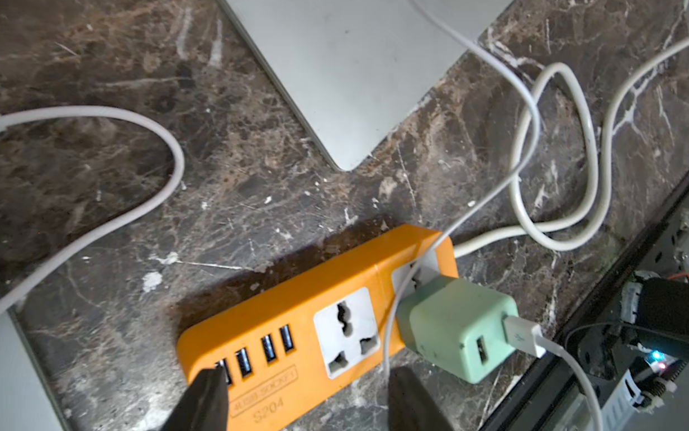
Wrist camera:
Prompt: Which one is more in the foreground, pixel x=408, y=120 or pixel x=3, y=290?
Response: pixel x=3, y=290

Prompt: Which one is more in the foreground, pixel x=684, y=418 or pixel x=417, y=67?
Response: pixel x=417, y=67

Prompt: Which one is more in the foreground, pixel x=604, y=197 or pixel x=404, y=318?
Response: pixel x=404, y=318

Prompt: In this picture, how far from the camera is pixel x=416, y=261?
Response: 22.0cm

Prompt: How far apart, point to point, are pixel x=3, y=290 and pixel x=604, y=197?
Response: 42.5cm

Prompt: What's the 3D distance pixel x=417, y=67 to pixel x=404, y=318?
Response: 13.9cm

